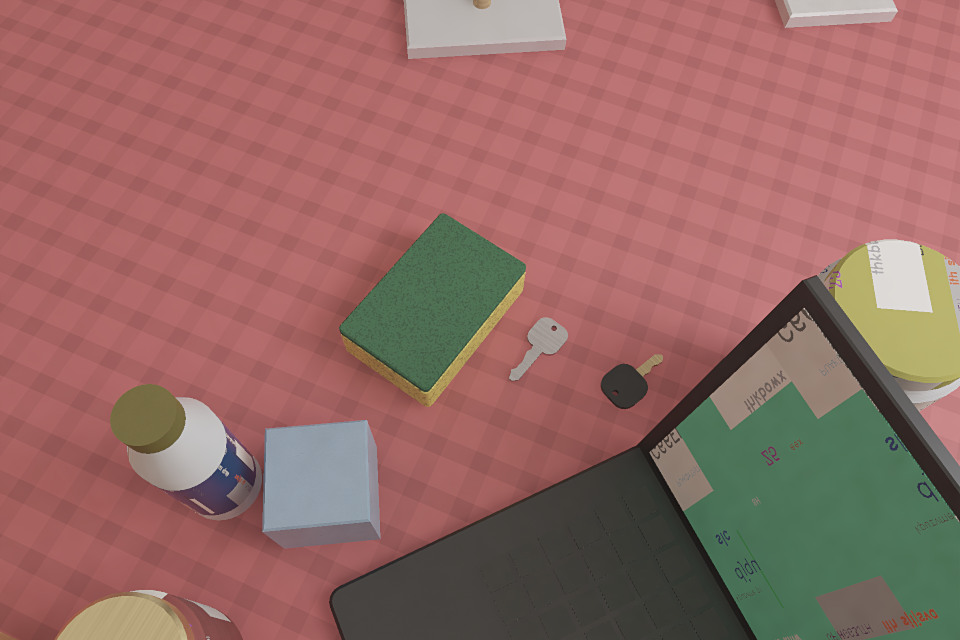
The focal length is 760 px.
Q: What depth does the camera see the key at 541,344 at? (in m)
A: 0.510 m.
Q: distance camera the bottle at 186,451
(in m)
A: 0.369 m.
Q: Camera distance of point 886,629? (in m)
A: 0.326 m.
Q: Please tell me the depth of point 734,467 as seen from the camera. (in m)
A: 0.389 m.
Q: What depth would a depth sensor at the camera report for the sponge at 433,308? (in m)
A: 0.485 m.
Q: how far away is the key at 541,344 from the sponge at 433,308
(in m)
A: 0.079 m.
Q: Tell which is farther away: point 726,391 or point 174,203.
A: Point 174,203.
